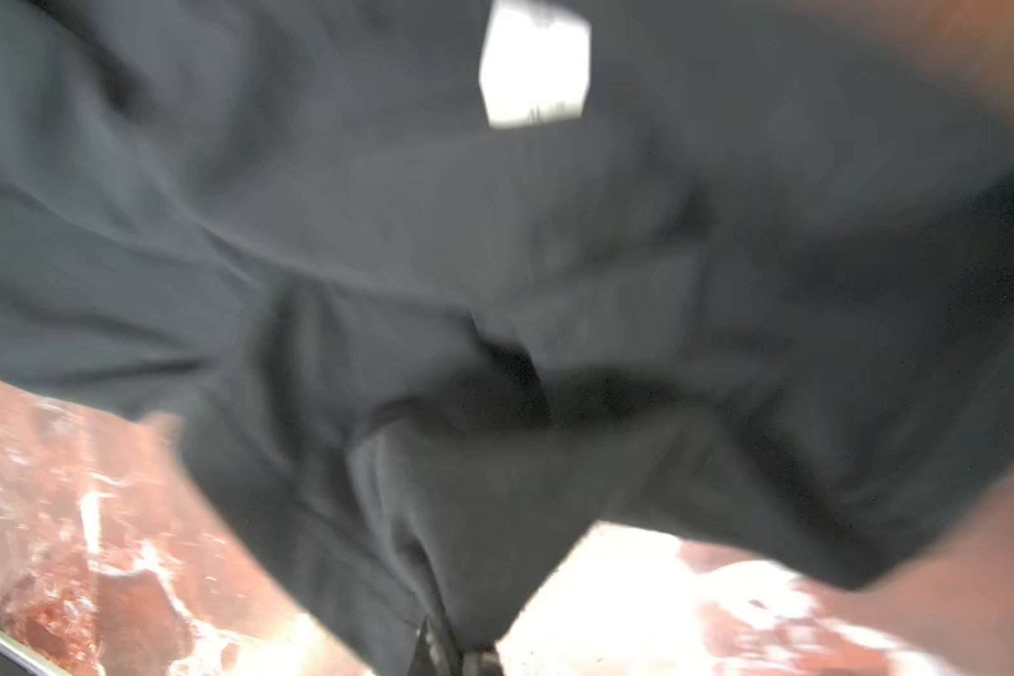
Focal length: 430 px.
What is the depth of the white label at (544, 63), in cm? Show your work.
Physical size ~ 3.2 cm
Edge pixels: (481, 63), (589, 63)
Apparent size = 589 - 481 = 108 px
Depth = focal length * physical size / apparent size = 430 * 3.2 / 108 = 12.7 cm
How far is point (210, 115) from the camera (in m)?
0.160
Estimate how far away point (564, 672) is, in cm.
17.1
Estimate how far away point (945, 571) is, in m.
0.126
